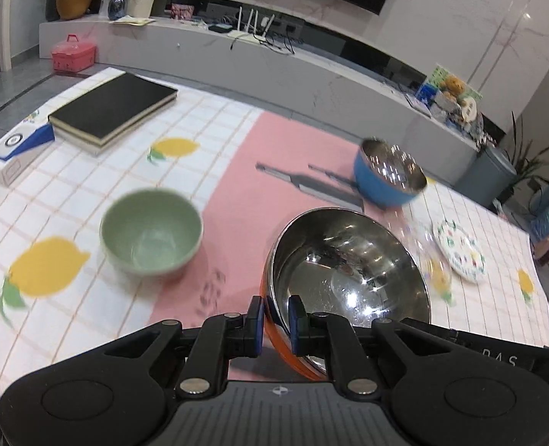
**Check whether the distance from the camera to the spot at (360,276) exceeds 13cm. Return a boolean.**
True

**depth from camera for the spot at (428,352)
Measure in cm. Number only.**
7.4

**So how far is the spot at (399,120) from the spot at (368,134), in cm? Number only.**
19.8

**Checking: how far is the spot at (368,134) from my camera right now, in cm? Number only.**
148.5

**Quick one: depth of the spot at (175,312), in cm? Number only.**
24.6

**Roughly how far is the spot at (181,297) from the spot at (360,276) in the actual scene, in cm? Number only.**
16.6

**What's the distance to the spot at (344,215) from the camera position, in cm? Number only.**
20.2

**how far away is the spot at (181,297) from the camera in this shot
Measure in cm. Number only.**
25.8

